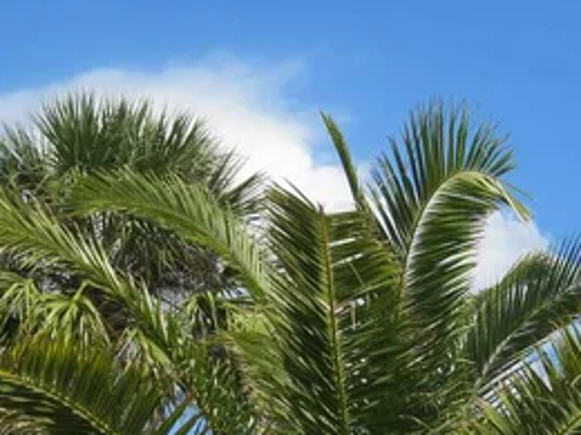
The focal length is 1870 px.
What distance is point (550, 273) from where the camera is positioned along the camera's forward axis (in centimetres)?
1163

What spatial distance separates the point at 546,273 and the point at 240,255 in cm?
208

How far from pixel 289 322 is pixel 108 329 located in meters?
6.20

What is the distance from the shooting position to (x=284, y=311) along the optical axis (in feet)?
31.9

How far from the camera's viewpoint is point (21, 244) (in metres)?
10.7

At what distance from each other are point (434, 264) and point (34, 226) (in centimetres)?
230

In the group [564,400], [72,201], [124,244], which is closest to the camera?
[564,400]

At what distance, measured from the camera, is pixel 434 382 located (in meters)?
10.2

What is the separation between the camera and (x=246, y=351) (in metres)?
10.4

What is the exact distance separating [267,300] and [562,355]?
164 centimetres

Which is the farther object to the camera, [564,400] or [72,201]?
[72,201]

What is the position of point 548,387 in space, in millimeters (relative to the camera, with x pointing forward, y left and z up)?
(9784, -1343, -883)

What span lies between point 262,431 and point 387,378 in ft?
3.01

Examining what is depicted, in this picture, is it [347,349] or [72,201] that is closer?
[347,349]

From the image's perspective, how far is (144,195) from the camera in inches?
416

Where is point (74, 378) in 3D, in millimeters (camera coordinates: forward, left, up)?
(9647, 1115, -832)

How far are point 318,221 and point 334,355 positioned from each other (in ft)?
2.43

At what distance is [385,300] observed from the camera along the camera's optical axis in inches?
382

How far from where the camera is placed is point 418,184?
1055cm

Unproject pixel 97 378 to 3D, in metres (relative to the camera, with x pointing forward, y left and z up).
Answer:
(9.69, 1.00, -0.84)

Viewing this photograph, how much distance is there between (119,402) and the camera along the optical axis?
976 centimetres

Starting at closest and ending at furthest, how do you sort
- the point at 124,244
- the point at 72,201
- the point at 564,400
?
1. the point at 564,400
2. the point at 72,201
3. the point at 124,244

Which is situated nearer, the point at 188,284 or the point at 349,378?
the point at 349,378
